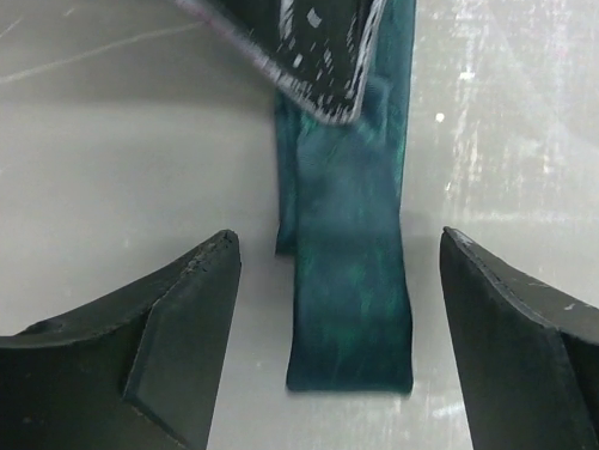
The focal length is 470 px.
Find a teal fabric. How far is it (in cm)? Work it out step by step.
Position in the image: (341, 174)
Opposite edges: (278, 145), (404, 148)
Span in pixels = sqrt((404 - 278)^2 + (148 - 145)^2) = 126 px
Real span: about 4.2 cm
Depth = focal length * real span / span in pixels = 470 * 4.2 / 126 = 15.7 cm
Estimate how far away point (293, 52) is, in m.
0.12
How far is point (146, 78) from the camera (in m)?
0.16
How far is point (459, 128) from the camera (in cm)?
15.8
